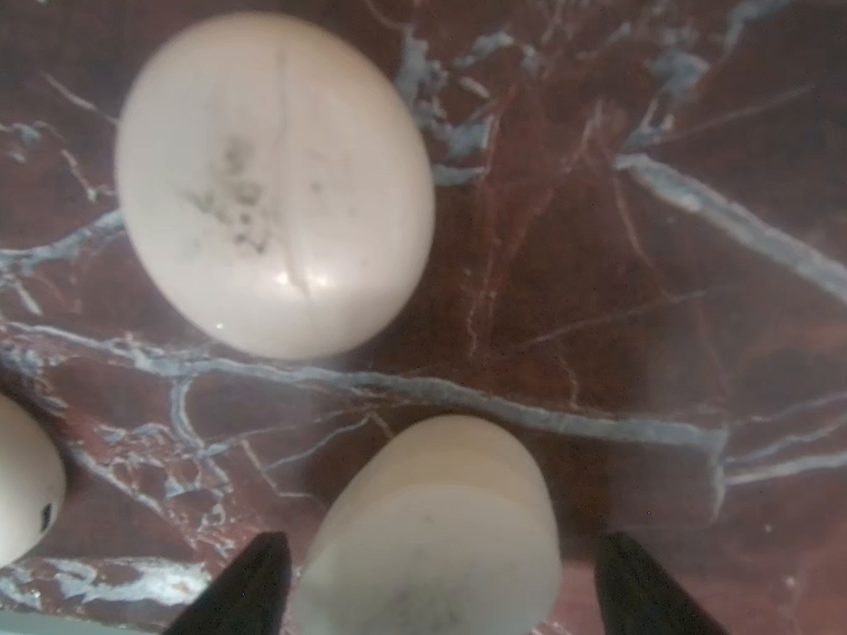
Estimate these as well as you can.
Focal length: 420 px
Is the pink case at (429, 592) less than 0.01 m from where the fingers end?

No.

